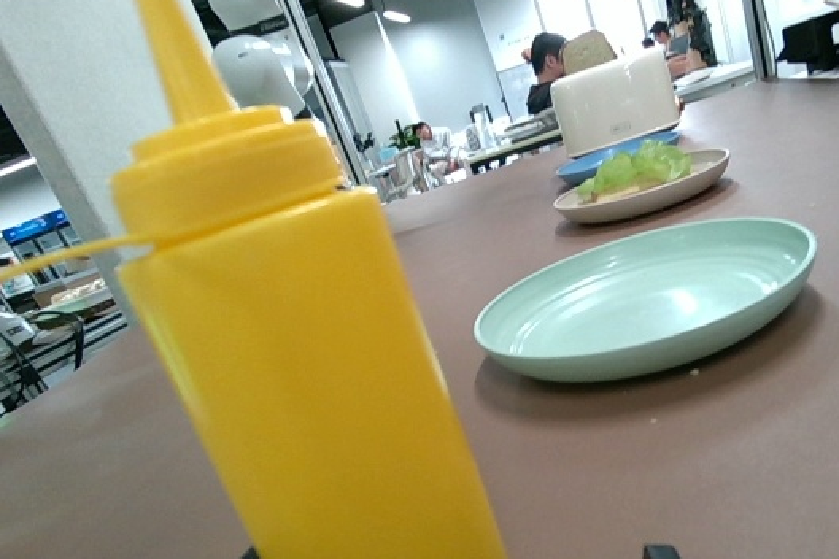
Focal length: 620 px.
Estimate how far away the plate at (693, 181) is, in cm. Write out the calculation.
Physical size: about 17.1 cm
Opposite edges: (565, 216), (727, 164)
Apparent size = sqrt((727 - 565)^2 + (216 - 164)^2) = 170 px
Distance = focal length * physical size / apparent size = 620 * 17.1 / 170 = 62.4 cm
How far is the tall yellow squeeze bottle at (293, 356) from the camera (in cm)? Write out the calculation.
Physical size: about 4.2 cm
Opposite edges: (188, 410), (411, 298)
Apparent size = sqrt((411 - 188)^2 + (410 - 298)^2) = 250 px
Distance = focal length * physical size / apparent size = 620 * 4.2 / 250 = 10.4 cm
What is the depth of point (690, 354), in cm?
27.7
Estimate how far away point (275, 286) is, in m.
0.093
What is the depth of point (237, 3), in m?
1.077
